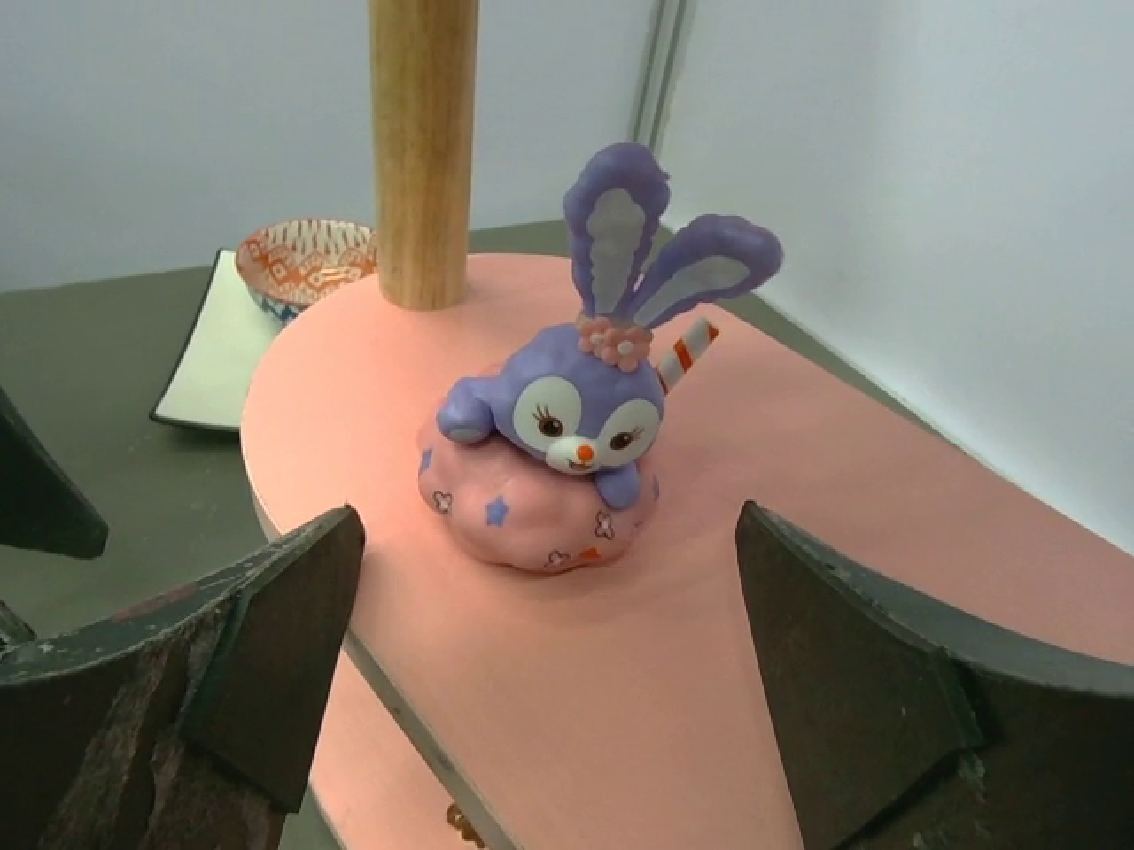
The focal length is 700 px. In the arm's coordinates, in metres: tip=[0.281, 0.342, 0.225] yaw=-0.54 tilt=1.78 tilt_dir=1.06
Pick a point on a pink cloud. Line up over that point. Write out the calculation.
Pink cloud: pixel (532, 516)
Going straight down, the gripper lands at: (549, 524)
Gap right in the image ≈ -0.004 m
Gap up in the image ≈ -0.006 m
Image right, in the arm's axes = (cos(yaw), sin(yaw)) = (cos(-0.54), sin(-0.54)) = (0.858, -0.514)
Image up, in the arm's axes = (-sin(yaw), cos(yaw)) = (0.514, 0.858)
Move = gap right * image right + gap up * image up = -0.004 * (0.858, -0.514) + (-0.006) * (0.514, 0.858) = (-0.007, -0.003) m
New position = tip + move = (0.281, 0.342) + (-0.007, -0.003) = (0.274, 0.339) m
Length of the move = sqrt((-0.007)^2 + (-0.003)^2) = 0.008 m
Already lined up (within 0.02 m)? 0.008 < 0.02, so yes
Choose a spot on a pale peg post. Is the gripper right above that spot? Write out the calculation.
Pale peg post: pixel (422, 144)
Going straight down, the gripper lands at: (549, 524)
Gap right in the image ≈ -0.045 m
Gap up in the image ≈ 0.101 m
Image right, in the arm's axes = (cos(yaw), sin(yaw)) = (cos(-0.54), sin(-0.54)) = (0.858, -0.514)
Image up, in the arm's axes = (-sin(yaw), cos(yaw)) = (0.514, 0.858)
Move = gap right * image right + gap up * image up = -0.045 * (0.858, -0.514) + 0.101 * (0.514, 0.858) = (0.013, 0.110) m
New position = tip + move = (0.281, 0.342) + (0.013, 0.110) = (0.294, 0.452) m
Length of the move = sqrt(0.013^2 + 0.110^2) = 0.111 m
Lined up (within 0.02 m)? 0.111 >= 0.02, so no
